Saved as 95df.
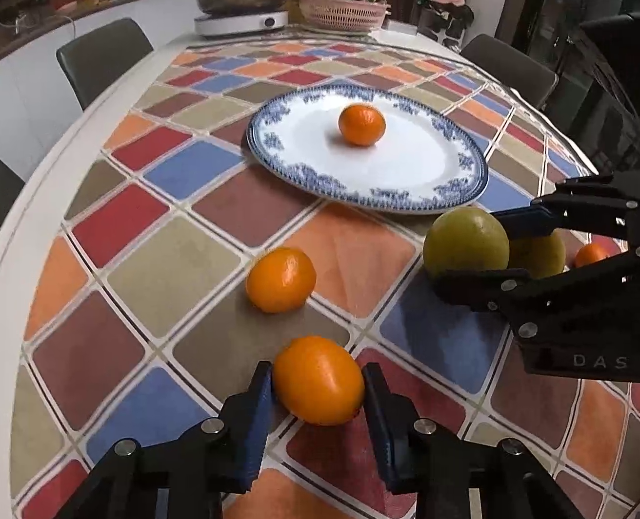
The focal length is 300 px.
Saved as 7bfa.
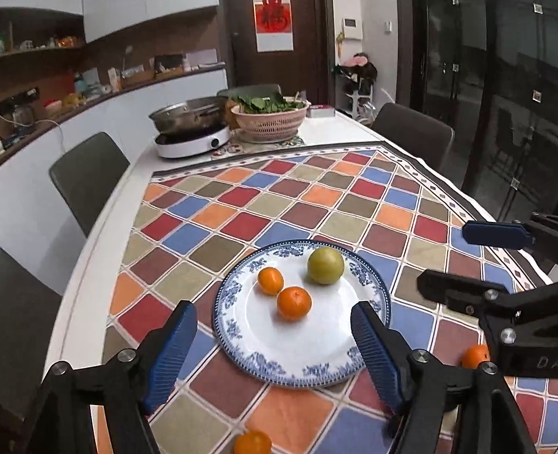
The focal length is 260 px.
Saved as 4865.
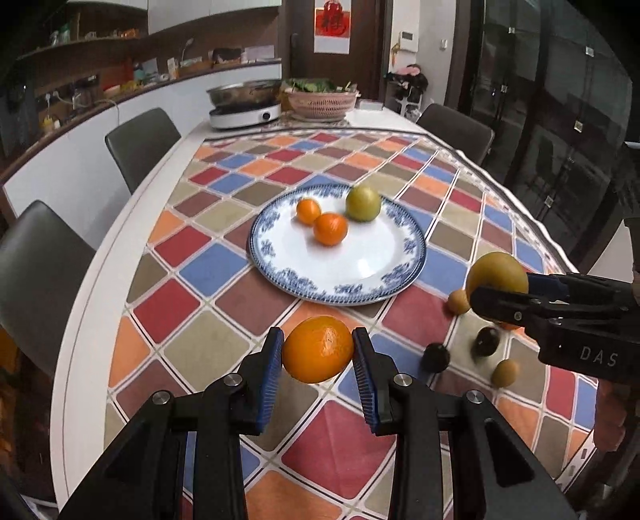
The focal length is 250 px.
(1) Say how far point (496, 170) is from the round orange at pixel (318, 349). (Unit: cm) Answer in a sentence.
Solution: distance from point (496, 170) to the round orange at pixel (318, 349) is roughly 185.8 cm
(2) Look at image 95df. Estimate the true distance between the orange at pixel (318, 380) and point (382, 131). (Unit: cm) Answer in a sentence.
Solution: distance from the orange at pixel (318, 380) to point (382, 131) is roughly 21.5 cm
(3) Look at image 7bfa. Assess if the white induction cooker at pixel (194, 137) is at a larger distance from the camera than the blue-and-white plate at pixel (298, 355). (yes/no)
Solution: Yes
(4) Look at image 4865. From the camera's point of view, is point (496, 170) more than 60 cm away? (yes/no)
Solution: Yes
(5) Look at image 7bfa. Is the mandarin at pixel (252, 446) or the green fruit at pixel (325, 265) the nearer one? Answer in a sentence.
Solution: Comparing how far the mandarin at pixel (252, 446) and the green fruit at pixel (325, 265) are from the camera, the nearer is the mandarin.
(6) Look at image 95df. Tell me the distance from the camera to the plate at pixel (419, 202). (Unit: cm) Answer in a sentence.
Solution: The camera's distance to the plate at pixel (419, 202) comes out to 19.7 cm.
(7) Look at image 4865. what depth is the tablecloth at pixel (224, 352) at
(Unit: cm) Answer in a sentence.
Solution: The tablecloth at pixel (224, 352) lies at roughly 20.6 cm from the camera.
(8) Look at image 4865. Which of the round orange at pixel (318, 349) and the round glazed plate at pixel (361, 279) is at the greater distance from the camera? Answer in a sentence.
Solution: Between the round orange at pixel (318, 349) and the round glazed plate at pixel (361, 279), the greater distance from the camera belongs to the round glazed plate.
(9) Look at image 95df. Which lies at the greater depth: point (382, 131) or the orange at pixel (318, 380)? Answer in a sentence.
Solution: Of the two, point (382, 131) and the orange at pixel (318, 380), the farther is point (382, 131).
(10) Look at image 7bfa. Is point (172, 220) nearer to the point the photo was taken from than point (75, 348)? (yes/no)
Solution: No
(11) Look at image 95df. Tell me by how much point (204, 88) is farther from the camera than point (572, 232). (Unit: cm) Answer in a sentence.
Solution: The depth gap between point (572, 232) and the farther point (204, 88) is 11.0 cm.
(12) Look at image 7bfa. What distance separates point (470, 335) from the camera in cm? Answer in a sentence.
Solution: The depth of point (470, 335) is 24.4 cm.
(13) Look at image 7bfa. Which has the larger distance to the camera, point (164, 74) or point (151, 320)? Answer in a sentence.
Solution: Comparing point (164, 74) with point (151, 320), the object at greater depth is point (164, 74).
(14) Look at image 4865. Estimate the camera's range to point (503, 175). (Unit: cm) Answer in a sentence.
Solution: The z-distance from the camera to point (503, 175) is 120.0 cm.
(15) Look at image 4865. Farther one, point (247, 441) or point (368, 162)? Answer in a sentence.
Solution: Out of point (247, 441) and point (368, 162), the one further from the camera is point (368, 162).
